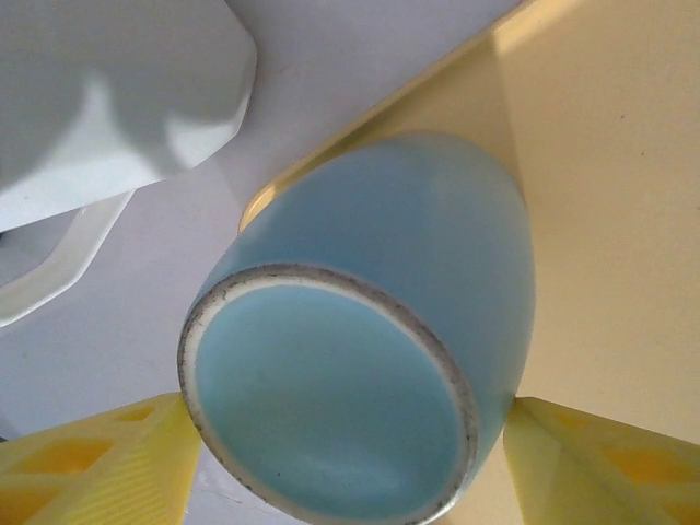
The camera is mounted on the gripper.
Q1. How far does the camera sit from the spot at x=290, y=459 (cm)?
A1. about 8.5 cm

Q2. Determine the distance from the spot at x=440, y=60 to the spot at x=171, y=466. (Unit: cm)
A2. about 13.5 cm

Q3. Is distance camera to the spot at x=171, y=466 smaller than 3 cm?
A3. no

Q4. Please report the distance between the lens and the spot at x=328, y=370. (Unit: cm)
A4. about 7.6 cm

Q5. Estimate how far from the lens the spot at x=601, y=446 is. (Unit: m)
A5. about 0.069 m

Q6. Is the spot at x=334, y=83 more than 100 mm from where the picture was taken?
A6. yes

